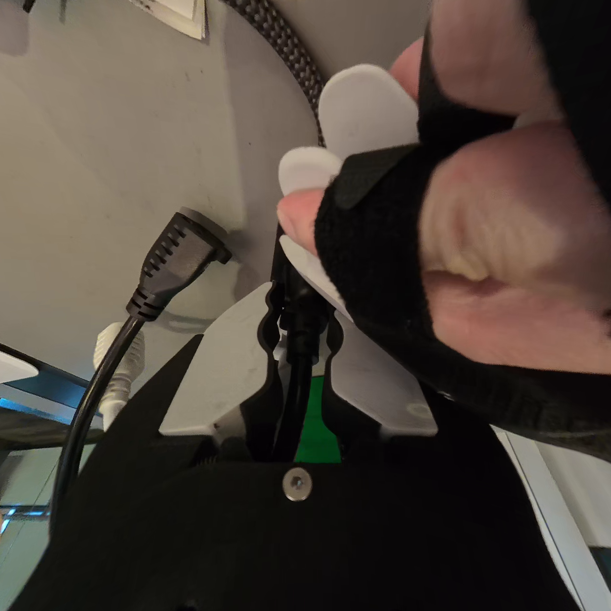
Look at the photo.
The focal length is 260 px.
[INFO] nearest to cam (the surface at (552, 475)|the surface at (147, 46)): the surface at (147, 46)
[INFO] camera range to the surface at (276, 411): 80 mm
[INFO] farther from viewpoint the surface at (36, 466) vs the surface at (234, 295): the surface at (36, 466)
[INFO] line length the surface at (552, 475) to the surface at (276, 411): 2725 mm
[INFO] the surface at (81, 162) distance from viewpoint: 127 mm
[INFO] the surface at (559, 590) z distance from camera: 41 mm
